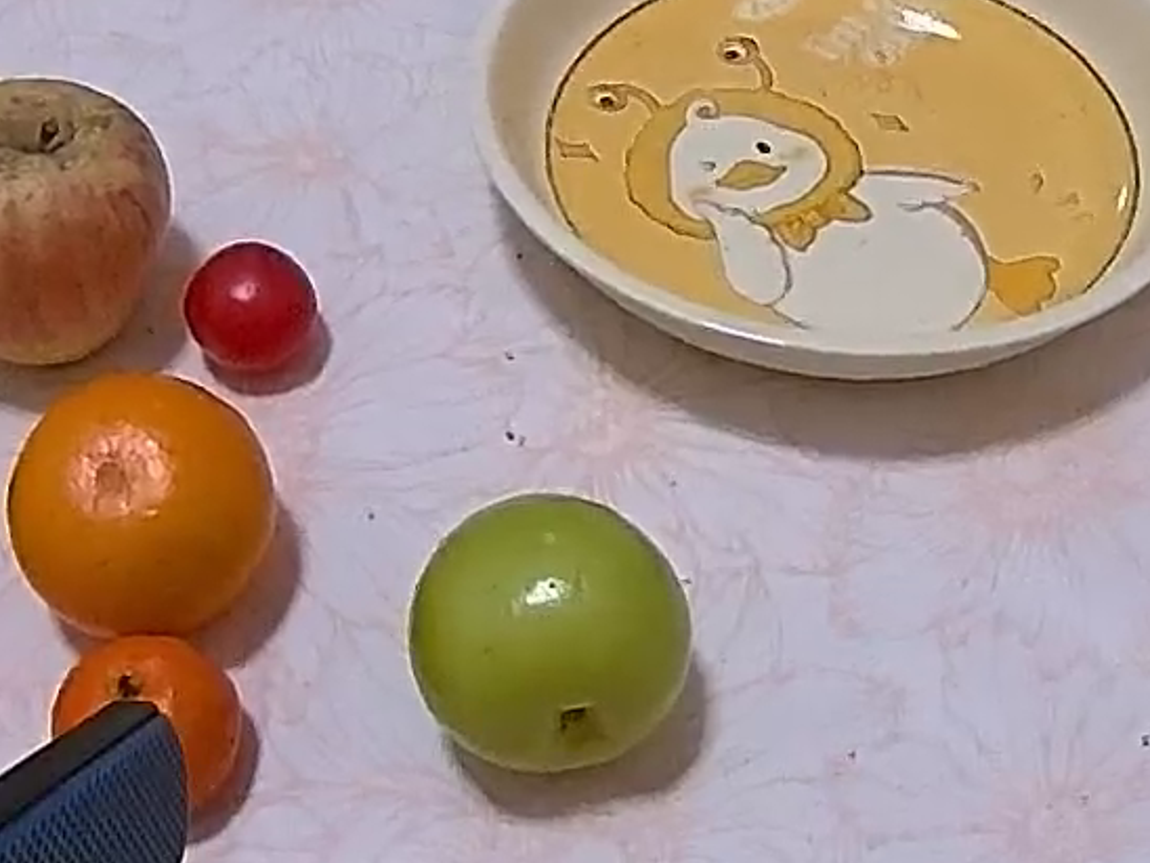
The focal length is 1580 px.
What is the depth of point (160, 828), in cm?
12.2
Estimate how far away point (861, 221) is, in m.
0.41
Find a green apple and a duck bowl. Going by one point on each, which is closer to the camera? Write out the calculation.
Green apple: at (550, 614), depth: about 28.8 cm
Duck bowl: at (855, 120), depth: about 43.5 cm
Compare the depths: 28.8 < 43.5
Closer to the camera: green apple
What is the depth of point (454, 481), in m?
0.36
